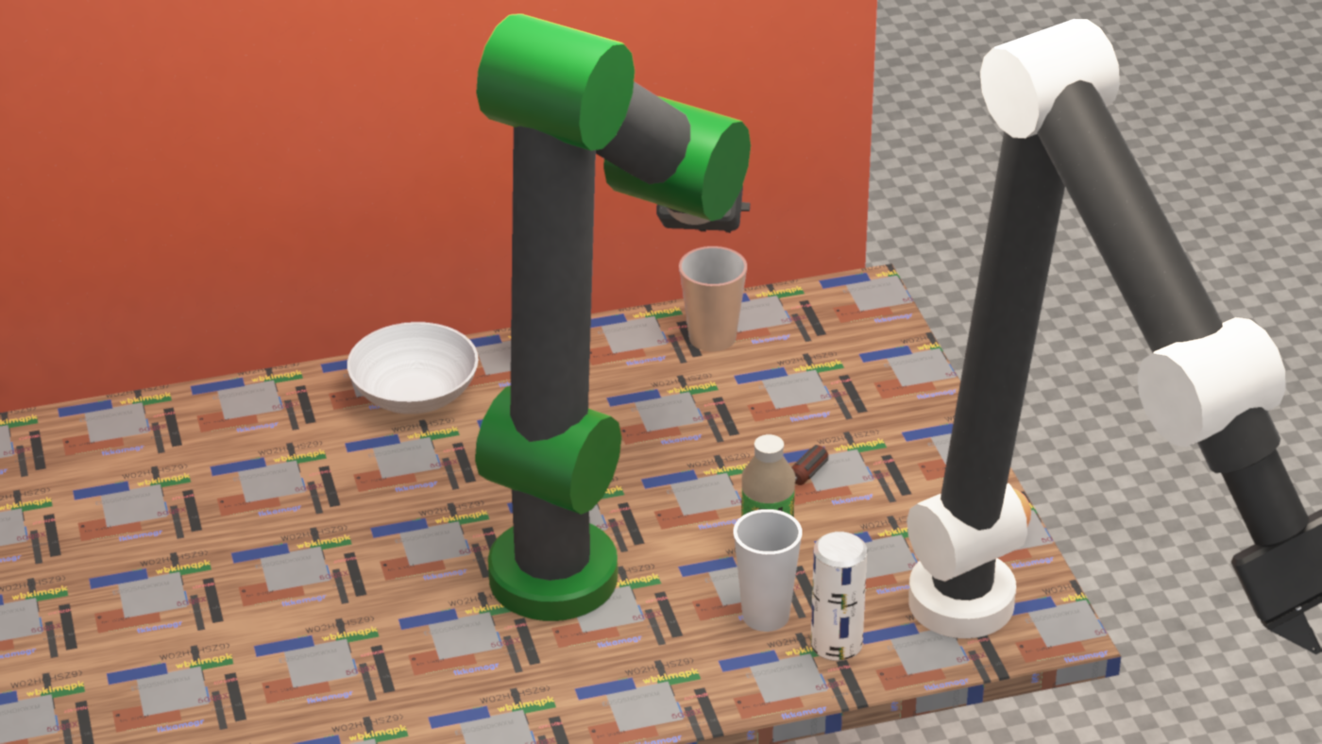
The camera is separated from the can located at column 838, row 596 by 2.95 m.
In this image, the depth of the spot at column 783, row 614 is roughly 3.03 m.
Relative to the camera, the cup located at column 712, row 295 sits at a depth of 3.36 m.
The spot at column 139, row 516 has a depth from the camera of 3.19 m.
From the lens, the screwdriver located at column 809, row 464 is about 3.22 m away.
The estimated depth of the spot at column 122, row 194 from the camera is 3.35 m.
